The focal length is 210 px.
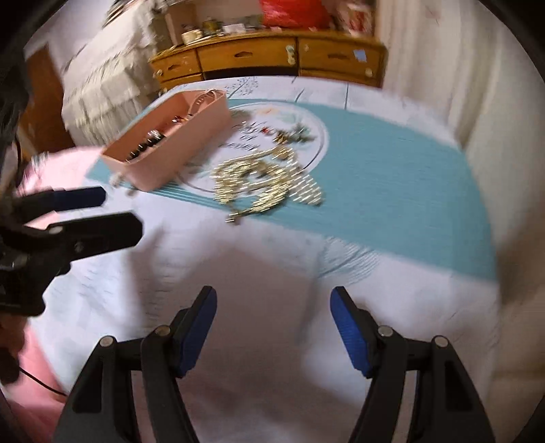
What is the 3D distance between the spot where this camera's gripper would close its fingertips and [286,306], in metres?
0.02

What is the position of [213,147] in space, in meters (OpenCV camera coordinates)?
(-0.076, -0.111, 0.241)

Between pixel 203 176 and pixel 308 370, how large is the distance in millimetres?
211

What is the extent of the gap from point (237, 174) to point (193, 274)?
0.11 metres

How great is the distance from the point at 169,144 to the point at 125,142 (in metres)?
0.12

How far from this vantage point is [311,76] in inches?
27.45

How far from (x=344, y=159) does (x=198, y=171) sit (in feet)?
0.54

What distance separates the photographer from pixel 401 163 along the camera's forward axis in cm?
20.5

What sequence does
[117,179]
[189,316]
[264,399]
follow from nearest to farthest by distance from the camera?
[189,316] < [264,399] < [117,179]

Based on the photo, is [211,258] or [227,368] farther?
[211,258]

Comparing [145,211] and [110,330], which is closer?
[110,330]

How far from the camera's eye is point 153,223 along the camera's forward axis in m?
0.19

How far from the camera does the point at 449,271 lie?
139 millimetres

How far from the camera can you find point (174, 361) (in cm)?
6.0

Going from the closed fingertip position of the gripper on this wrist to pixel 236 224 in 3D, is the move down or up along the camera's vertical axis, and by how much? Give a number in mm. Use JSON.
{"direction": "up", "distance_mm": 46}

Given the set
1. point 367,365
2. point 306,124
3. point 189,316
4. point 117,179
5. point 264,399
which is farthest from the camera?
point 306,124

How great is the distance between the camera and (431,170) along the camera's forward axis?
19.8 cm

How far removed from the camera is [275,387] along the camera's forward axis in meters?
0.12

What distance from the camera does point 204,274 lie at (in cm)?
16.1

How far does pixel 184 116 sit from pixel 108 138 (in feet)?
5.12

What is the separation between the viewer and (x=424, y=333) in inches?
4.68

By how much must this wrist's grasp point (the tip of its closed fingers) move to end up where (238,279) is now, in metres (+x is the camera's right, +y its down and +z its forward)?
(-0.028, -0.002, 0.028)

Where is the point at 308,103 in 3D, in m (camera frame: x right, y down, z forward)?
(0.055, -0.210, 0.282)

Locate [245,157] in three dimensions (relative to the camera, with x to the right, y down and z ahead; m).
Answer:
(-0.032, -0.087, 0.223)

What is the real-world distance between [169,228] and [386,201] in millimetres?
213

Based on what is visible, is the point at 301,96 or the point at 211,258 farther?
the point at 301,96

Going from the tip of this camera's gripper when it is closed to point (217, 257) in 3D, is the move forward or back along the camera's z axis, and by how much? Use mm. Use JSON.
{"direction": "forward", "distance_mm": 39}
